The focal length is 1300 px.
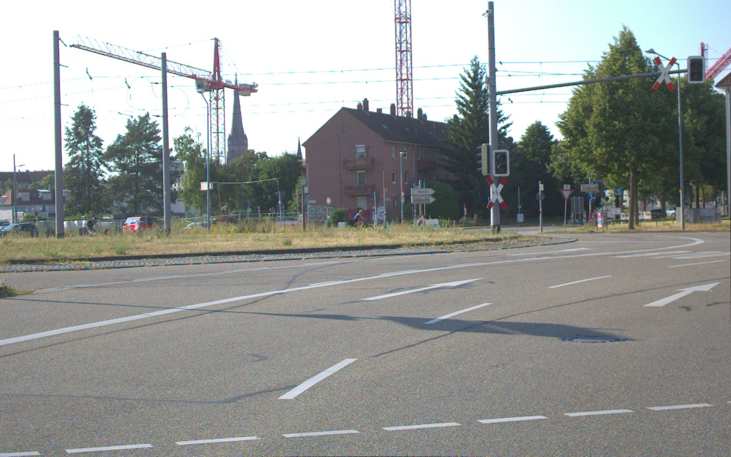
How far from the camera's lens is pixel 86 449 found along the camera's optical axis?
810 cm

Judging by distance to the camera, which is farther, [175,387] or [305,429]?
[175,387]

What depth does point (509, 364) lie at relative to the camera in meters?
12.4

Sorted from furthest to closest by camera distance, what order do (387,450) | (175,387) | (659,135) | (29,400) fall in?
(659,135)
(175,387)
(29,400)
(387,450)

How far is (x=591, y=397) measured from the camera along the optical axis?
10232mm

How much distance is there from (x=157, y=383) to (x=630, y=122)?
6758cm

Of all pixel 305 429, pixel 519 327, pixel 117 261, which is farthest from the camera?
pixel 117 261

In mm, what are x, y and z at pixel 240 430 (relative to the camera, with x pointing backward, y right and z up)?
(-8823, -833, -1389)

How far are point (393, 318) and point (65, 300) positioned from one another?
5.76 m

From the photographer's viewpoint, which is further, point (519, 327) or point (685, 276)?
point (685, 276)

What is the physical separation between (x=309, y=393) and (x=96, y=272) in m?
18.1

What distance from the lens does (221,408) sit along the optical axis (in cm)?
973

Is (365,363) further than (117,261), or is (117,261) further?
(117,261)

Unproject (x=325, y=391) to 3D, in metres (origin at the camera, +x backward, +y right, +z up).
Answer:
(-10.75, -0.31, -1.37)

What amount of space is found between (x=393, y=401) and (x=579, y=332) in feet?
18.4

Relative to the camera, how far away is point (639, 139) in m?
76.7

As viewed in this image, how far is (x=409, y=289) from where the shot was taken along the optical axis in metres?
22.3

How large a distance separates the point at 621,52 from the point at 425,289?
6055 cm

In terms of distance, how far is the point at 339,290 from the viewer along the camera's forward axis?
863 inches

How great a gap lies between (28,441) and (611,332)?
27.7ft

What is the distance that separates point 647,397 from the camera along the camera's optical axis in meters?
10.3

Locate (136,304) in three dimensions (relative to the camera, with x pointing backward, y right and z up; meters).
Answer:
(-19.51, -3.39, -1.19)

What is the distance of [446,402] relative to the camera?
9.93m
